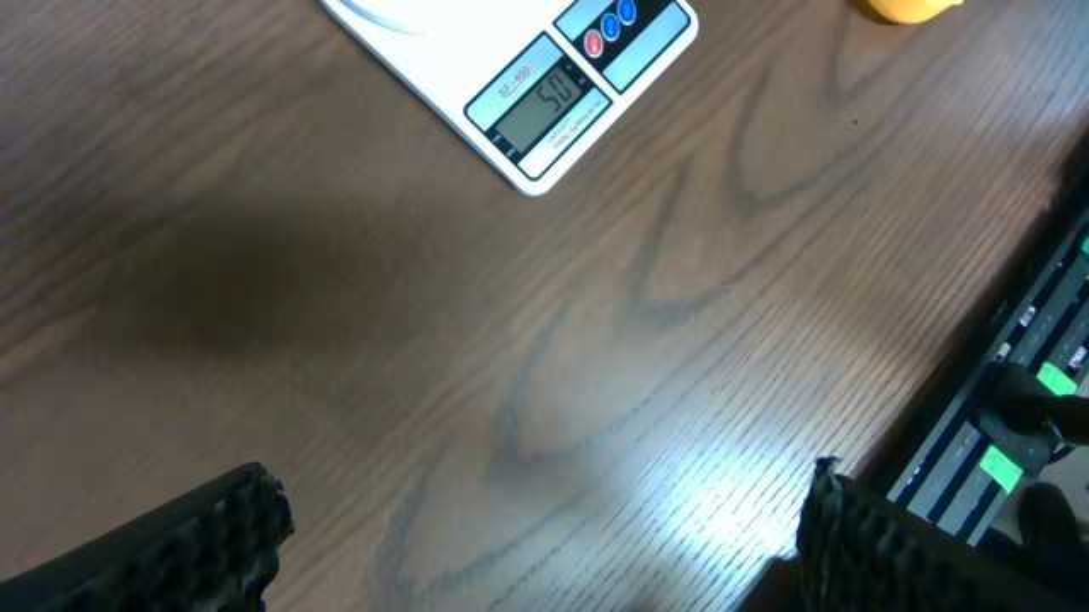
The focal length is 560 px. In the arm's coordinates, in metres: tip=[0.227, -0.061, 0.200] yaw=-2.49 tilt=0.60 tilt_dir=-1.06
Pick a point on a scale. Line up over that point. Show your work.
Scale: pixel (531, 68)
Where the gripper would land: (507, 419)
Offset right in the image ≈ 0.008 m
Offset up in the image ≈ 0.193 m
Image right, in the arm's axes = (cos(yaw), sin(yaw)) = (cos(-2.49), sin(-2.49)) = (-0.795, -0.606)
Image up, in the arm's axes = (-sin(yaw), cos(yaw)) = (0.606, -0.795)
Move = offset right · image right + offset up · image up = 0.008 · (-0.795, -0.606) + 0.193 · (0.606, -0.795) = (0.111, -0.158) m
Target = tip + move = (0.227, -0.061) + (0.111, -0.158) = (0.338, -0.219) m
Distance to move = √(0.111² + (-0.158)²) = 0.193 m
Lined up before moving (within 0.02 m)? 0.193 ≥ 0.02, so no
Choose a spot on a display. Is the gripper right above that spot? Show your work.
Display: pixel (547, 102)
Where the gripper would land: (507, 419)
Offset right in the image ≈ 0.017 m
Offset up in the image ≈ 0.174 m
Image right, in the arm's axes = (cos(yaw), sin(yaw)) = (cos(-2.49), sin(-2.49)) = (-0.795, -0.606)
Image up, in the arm's axes = (-sin(yaw), cos(yaw)) = (0.606, -0.795)
Move = offset right · image right + offset up · image up = 0.017 · (-0.795, -0.606) + 0.174 · (0.606, -0.795) = (0.092, -0.149) m
Target = tip + move = (0.227, -0.061) + (0.092, -0.149) = (0.319, -0.210) m
Distance to move = √(0.092² + (-0.149)²) = 0.175 m
Lined up (within 0.02 m)? 0.175 ≥ 0.02, so no
